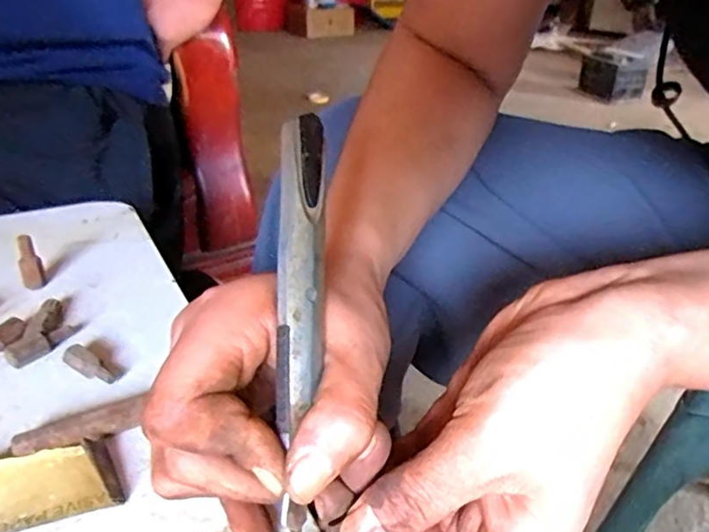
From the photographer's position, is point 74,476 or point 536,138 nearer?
point 74,476

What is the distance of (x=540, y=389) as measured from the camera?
0.578ft

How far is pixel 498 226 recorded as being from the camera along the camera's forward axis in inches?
17.61

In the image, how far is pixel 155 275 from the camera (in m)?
0.35

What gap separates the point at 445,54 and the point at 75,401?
27.2 cm

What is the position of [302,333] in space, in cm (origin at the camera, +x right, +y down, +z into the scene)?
(-1.7, 2.2, 20.1)

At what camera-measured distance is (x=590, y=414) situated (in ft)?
0.58

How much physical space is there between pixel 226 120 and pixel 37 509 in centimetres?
71.0

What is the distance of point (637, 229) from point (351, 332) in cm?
30.4

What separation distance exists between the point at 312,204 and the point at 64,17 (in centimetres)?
57.6

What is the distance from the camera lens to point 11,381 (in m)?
0.27

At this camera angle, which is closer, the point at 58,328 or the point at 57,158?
the point at 58,328

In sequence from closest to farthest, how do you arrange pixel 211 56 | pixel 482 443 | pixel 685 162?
1. pixel 482 443
2. pixel 685 162
3. pixel 211 56

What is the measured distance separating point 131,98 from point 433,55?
1.435 ft

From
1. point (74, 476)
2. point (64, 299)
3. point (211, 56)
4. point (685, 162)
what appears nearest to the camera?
point (74, 476)

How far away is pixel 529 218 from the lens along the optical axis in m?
0.45

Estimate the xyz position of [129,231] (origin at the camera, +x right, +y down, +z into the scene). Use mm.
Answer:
(-148, -23, 404)

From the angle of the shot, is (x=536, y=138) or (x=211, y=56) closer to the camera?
(x=536, y=138)

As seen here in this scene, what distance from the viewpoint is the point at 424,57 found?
14.03 inches

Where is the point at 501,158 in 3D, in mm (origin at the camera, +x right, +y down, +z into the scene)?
(112, -82, 457)

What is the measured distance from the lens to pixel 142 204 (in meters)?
0.66

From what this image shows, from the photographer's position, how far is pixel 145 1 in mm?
738

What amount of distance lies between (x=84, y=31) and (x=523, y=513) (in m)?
0.68
